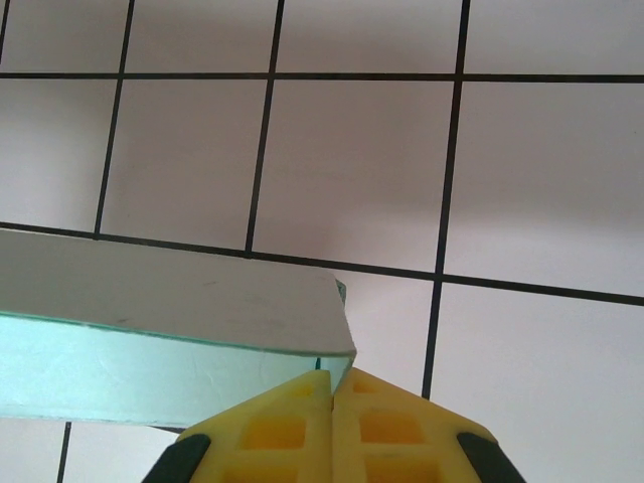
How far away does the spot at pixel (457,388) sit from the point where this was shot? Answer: 0.186 m.
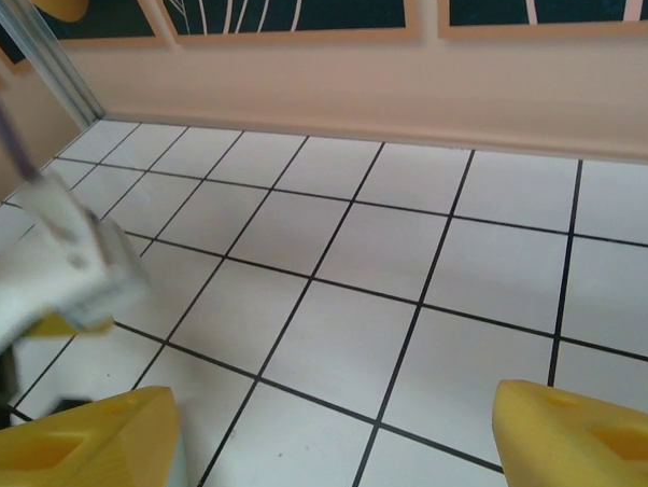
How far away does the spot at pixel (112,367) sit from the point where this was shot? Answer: 0.369 m.
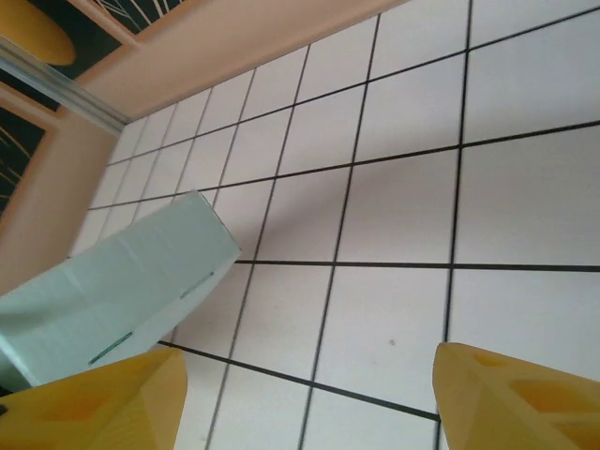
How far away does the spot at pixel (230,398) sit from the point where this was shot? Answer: 0.337 m.
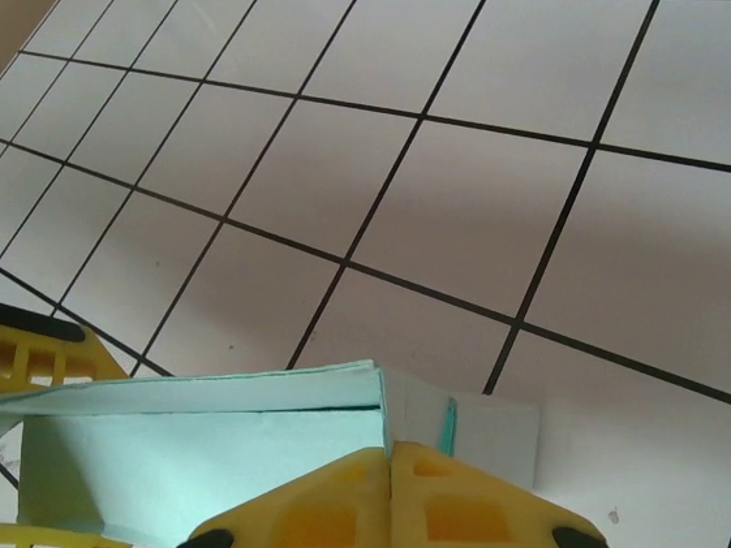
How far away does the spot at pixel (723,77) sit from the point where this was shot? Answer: 0.243 m.
